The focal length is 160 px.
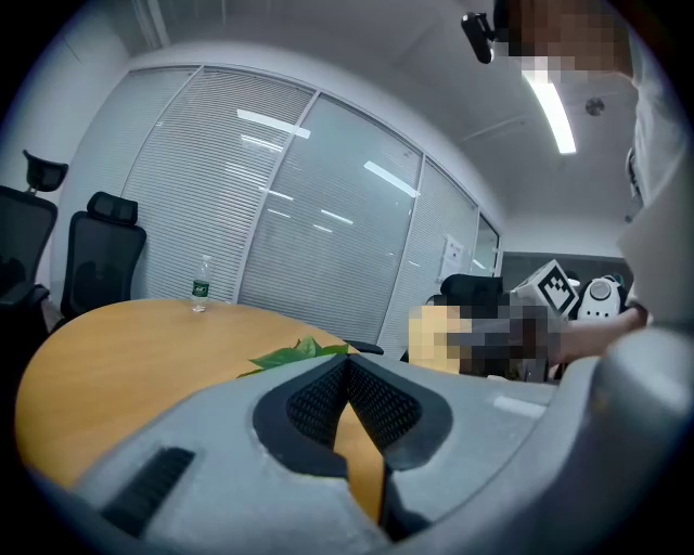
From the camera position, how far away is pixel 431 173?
4.613 feet

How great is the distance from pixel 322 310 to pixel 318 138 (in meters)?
1.238

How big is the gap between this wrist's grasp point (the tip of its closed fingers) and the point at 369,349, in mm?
790

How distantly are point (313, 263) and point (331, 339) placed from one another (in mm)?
514

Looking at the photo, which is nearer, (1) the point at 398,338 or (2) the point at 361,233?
(2) the point at 361,233

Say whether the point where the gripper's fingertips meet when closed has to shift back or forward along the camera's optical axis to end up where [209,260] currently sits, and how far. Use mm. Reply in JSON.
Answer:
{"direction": "forward", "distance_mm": 447}

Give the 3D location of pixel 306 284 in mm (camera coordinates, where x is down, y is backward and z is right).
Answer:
(61, -1044, -269)

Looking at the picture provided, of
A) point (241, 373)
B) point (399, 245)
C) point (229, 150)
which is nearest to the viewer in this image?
point (241, 373)

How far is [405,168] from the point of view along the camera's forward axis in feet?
4.154

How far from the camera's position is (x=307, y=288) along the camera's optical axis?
1.048 metres

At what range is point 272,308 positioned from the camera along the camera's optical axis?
974 mm

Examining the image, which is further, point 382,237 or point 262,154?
point 382,237

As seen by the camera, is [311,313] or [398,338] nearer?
[311,313]

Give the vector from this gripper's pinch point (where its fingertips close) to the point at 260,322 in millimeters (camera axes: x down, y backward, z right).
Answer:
(162, -566, -402)

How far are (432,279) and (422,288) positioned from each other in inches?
6.25

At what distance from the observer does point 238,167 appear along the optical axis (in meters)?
0.794

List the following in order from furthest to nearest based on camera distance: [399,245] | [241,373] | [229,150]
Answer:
[399,245] > [229,150] > [241,373]

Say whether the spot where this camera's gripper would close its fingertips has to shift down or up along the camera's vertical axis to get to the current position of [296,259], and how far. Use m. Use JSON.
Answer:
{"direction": "up", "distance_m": 0.152}

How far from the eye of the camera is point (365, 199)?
3.765 ft

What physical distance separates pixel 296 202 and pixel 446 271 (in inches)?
60.63

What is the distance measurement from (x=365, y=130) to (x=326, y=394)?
5.354 ft

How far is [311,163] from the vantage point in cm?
96.8

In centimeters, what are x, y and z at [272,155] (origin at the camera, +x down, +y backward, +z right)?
(-77.5, -86.4, -48.5)

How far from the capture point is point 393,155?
3.968 ft

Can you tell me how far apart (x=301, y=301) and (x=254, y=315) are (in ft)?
1.194

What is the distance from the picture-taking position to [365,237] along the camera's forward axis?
1.176m

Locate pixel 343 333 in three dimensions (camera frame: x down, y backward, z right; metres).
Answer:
(0.436, -1.181, -0.034)
